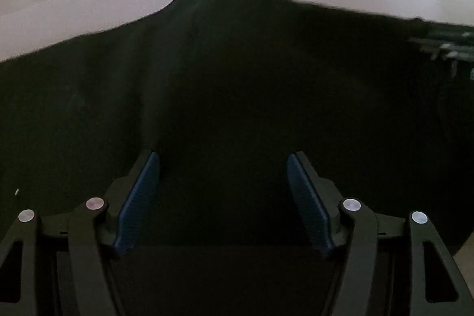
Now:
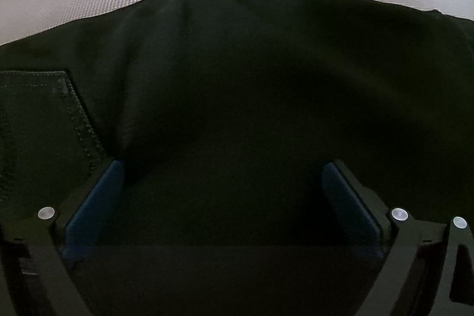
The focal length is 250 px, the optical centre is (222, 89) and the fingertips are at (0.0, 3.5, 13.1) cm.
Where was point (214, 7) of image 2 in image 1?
[219, 23]
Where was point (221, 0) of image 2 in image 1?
[225, 16]
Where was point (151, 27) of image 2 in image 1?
[160, 41]
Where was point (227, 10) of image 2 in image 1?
[232, 25]
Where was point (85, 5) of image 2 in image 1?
[88, 20]
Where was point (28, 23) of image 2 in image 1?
[30, 38]
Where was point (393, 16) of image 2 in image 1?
[379, 25]
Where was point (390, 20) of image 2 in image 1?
[376, 28]
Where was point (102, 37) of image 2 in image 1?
[113, 51]
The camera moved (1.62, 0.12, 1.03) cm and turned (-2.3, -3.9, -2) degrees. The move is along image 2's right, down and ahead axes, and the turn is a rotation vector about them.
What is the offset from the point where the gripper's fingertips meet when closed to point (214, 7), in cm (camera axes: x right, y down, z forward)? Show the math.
Match in image 1: (219, 23)
Lens distortion: small
Corrected for the turn = (219, 23) rotated by (2.3, 3.9, 2) degrees = (239, 12)
Disparity in x = 239 - 214 = 25 px
Pixels from centre = 239 - 222 = 17 px
Depth = (focal length × move right - pixels from centre × move ahead) / disparity = (250 × 1.62 - 17 × 1.03) / 25 = (405 - 17.51) / 25 = 387.49 / 25 = 15.5 cm
Right of the camera ≈ -0.5 cm
Down from the camera ≈ -5.3 cm
Offset = (right, down, depth) - fingertips = (-0.5, -5.3, 15.5) - (0.0, 3.5, 13.1) = (-0.5, -8.8, 2.4) cm
Between the fingers? no
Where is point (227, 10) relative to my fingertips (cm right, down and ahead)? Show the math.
Match in image 1: (232, 25)
Lens distortion: small
Corrected for the turn = (232, 25) rotated by (2.3, 3.9, 2) degrees = (252, 15)
Disparity in x = 252 - 227 = 25 px
Pixels from centre = 252 - 222 = 30 px
Depth = (focal length × move right - pixels from centre × move ahead) / disparity = (250 × 1.62 - 30 × 1.03) / 25 = (405 - 30.9) / 25 = 374.1 / 25 = 15.0 cm
Right of the camera ≈ 0.3 cm
Down from the camera ≈ -4.9 cm
Offset = (right, down, depth) - fingertips = (0.3, -4.9, 15.0) - (0.0, 3.5, 13.1) = (0.3, -8.4, 1.9) cm
Between the fingers? no
